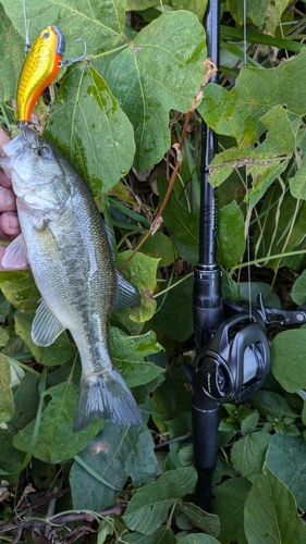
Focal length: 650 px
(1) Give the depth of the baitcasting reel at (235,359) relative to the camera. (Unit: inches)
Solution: Around 20.5 in
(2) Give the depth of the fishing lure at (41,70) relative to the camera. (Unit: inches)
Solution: Around 18.9 in
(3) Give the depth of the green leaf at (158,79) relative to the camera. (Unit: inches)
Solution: Around 19.7 in
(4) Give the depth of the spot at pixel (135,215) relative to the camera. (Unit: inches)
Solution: Around 25.8 in
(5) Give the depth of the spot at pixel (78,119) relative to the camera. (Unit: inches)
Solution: Around 20.2 in
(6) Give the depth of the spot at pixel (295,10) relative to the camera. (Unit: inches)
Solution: Around 24.8 in
